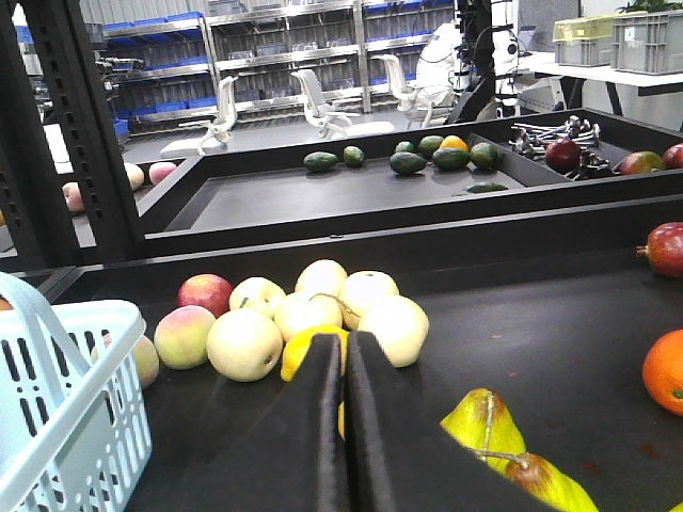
Between the point at (127,211) and the point at (569,122), the one that comes first in depth is the point at (127,211).
From the viewpoint of this photo, the point at (619,464) is 0.4 m away.
Between the point at (315,145) and the point at (184,181), the object deeper in the scene is the point at (315,145).
The estimated distance from the point at (245,202) to the point at (136,309) is 0.9 m.
Given the point at (136,309) and the point at (245,202), the farther one from the lens is the point at (245,202).
